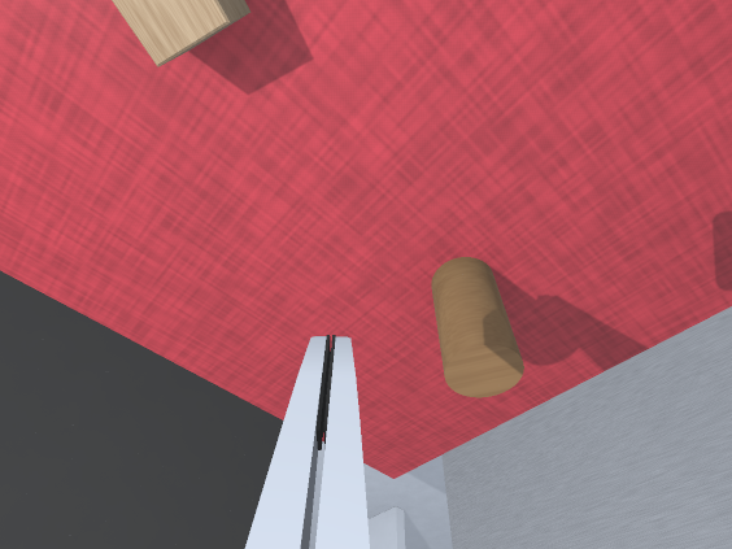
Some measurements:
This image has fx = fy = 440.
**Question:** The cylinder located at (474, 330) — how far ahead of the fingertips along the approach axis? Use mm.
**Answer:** 83 mm

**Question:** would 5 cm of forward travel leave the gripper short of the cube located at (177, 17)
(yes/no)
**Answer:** yes

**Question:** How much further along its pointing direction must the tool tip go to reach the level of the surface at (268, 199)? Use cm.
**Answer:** 16.1 cm

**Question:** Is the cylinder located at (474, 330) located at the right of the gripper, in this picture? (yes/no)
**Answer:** yes

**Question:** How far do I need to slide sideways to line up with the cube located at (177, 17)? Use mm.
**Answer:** 72 mm left

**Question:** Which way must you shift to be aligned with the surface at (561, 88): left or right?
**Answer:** right

